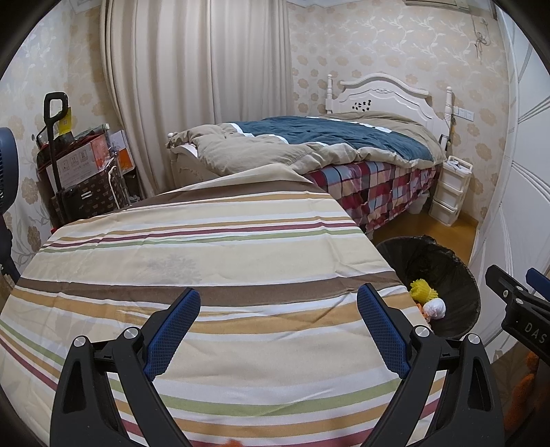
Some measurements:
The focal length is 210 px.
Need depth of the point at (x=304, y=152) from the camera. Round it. 23 inches
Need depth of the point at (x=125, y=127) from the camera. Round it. 52 inches
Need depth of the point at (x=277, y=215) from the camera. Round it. 15 inches
